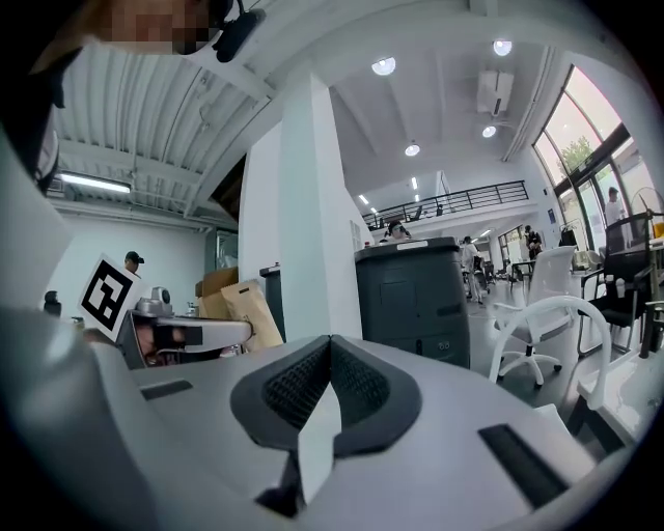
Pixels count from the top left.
Operator: How far from the camera would you say the spot at pixel x=462, y=164 is, in m?
Robot: The range from the camera to the spot at pixel x=462, y=164 is 3.9 metres.
Operator: Can you tell how far the spot at pixel x=392, y=184 is from the camera, in m?
Robot: The estimated depth of the spot at pixel x=392, y=184 from the camera is 5.4 metres.
Operator: Guess how far the spot at pixel x=269, y=171 is from the lens. I need it in m.
Robot: The range from the camera to the spot at pixel x=269, y=171 is 1.4 metres.
Operator: Nearer to camera: the spot at pixel x=422, y=163, or the spot at pixel x=250, y=334?
Robot: Between the spot at pixel x=422, y=163 and the spot at pixel x=250, y=334, the lens is nearest to the spot at pixel x=250, y=334.
Operator: Is the gap between the camera and the spot at pixel x=453, y=146 smaller than 2 metres? (yes/no)
Robot: No.
Operator: Give the 3D distance separating the spot at pixel x=269, y=171 and the spot at pixel x=269, y=138. I need it in m.
Robot: The distance separating the spot at pixel x=269, y=171 and the spot at pixel x=269, y=138 is roughly 0.5 metres.
Operator: Along the viewing direction, how far away is the spot at pixel x=269, y=138, in m?
Robot: Seen from the camera, the spot at pixel x=269, y=138 lies at a depth of 1.4 metres.
